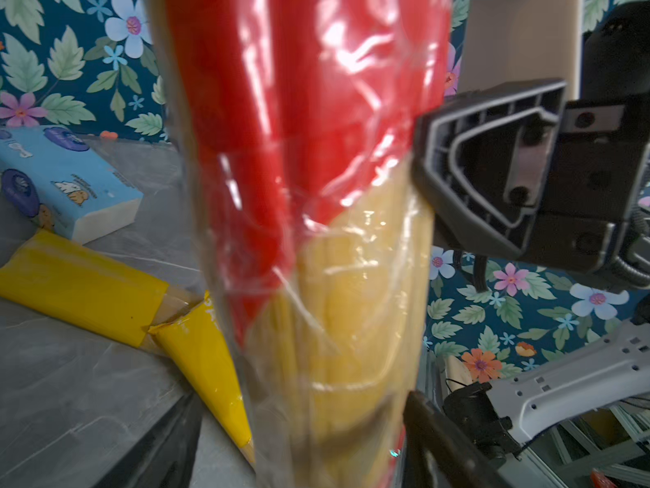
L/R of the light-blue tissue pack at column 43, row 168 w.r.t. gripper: left
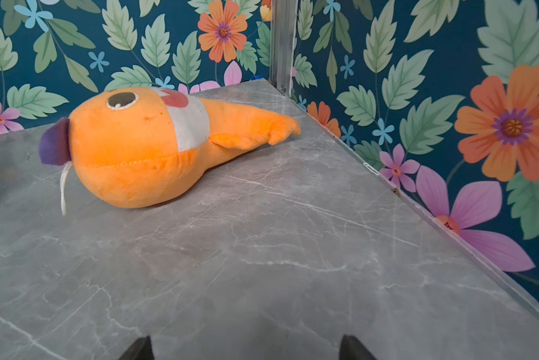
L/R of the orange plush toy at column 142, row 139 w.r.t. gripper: left
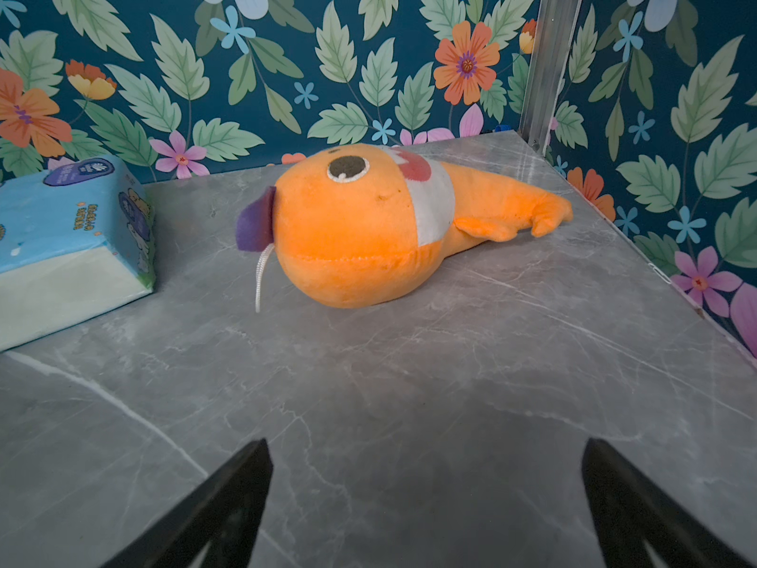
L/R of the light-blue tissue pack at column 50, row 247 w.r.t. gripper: left
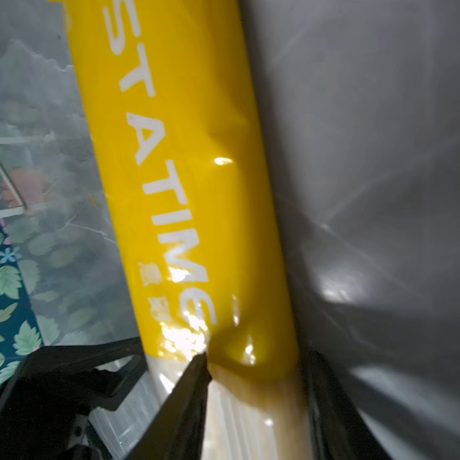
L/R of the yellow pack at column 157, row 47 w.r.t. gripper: left
